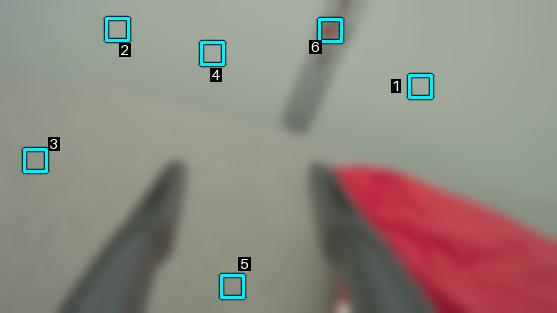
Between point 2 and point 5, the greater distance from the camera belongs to point 2.
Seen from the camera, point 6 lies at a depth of 68.0cm.
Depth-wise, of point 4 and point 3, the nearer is point 3.
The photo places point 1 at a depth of 76.8cm.
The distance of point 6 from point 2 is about 46.0cm.
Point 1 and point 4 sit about 48.9cm from each other.
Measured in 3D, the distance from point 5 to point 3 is 19.9cm.
